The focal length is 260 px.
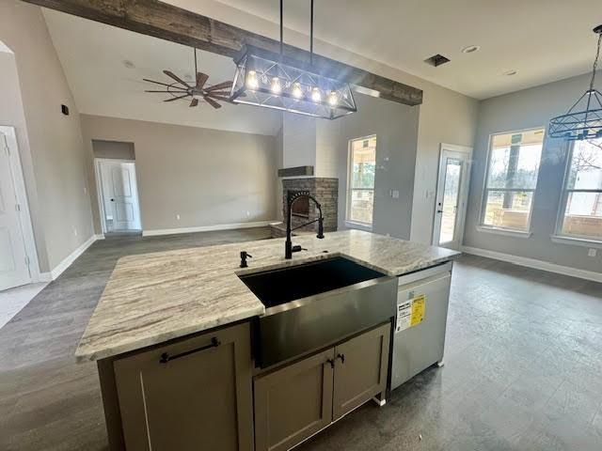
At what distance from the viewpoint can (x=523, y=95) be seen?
436 centimetres

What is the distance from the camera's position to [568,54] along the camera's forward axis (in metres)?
3.19

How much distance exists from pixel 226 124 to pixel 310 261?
674 centimetres

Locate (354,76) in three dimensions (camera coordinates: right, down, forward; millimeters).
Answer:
(684, -1918, 3293)

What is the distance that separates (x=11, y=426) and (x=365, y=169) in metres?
5.38

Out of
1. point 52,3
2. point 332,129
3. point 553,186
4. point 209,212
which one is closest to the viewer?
point 52,3

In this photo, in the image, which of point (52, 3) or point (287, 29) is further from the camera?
point (287, 29)

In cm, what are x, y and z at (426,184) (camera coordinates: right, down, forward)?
(213, -69, 434)

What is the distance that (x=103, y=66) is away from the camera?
191 inches

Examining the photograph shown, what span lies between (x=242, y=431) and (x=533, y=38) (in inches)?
177

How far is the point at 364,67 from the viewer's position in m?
3.41

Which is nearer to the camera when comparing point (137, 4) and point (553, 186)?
point (137, 4)

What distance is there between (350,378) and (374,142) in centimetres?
449

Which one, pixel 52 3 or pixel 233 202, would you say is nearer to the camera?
pixel 52 3

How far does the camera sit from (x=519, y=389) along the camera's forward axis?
180 centimetres

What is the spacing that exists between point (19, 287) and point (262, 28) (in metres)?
4.46

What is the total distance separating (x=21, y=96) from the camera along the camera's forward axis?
127 inches

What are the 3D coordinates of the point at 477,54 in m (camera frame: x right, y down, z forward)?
(2.24, -2.17, 3.25)

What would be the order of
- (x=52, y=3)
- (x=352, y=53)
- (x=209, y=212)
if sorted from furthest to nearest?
(x=209, y=212)
(x=352, y=53)
(x=52, y=3)

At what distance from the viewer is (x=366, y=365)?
1503 millimetres

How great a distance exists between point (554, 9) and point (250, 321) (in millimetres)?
3786

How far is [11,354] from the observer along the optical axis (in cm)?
210

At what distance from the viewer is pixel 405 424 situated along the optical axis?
5.04ft
